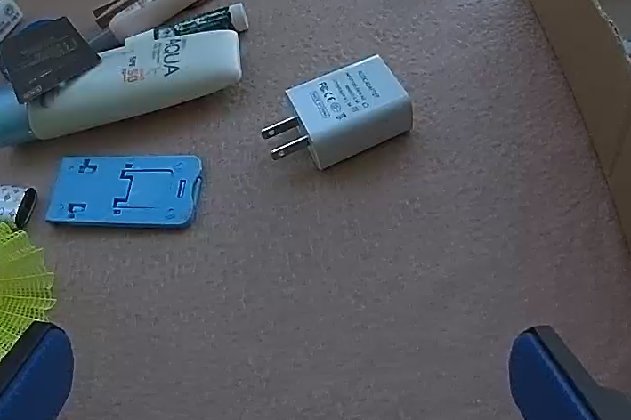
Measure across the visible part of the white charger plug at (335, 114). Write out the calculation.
Physical span ≈ 3.8 cm
Edge pixels: (318, 77), (353, 155)
Span in pixels = sqrt((353 - 318)^2 + (155 - 77)^2) = 85 px
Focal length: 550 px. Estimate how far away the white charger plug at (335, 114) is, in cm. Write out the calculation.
Depth = focal length * physical span / span in pixels = 550 * 3.8 / 85 = 24.6 cm
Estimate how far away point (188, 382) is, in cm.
20.0
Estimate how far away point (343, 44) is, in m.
0.28
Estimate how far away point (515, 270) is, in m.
0.20
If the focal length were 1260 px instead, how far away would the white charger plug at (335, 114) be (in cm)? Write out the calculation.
Depth = focal length * physical span / span in pixels = 1260 * 3.8 / 85 = 56.3 cm
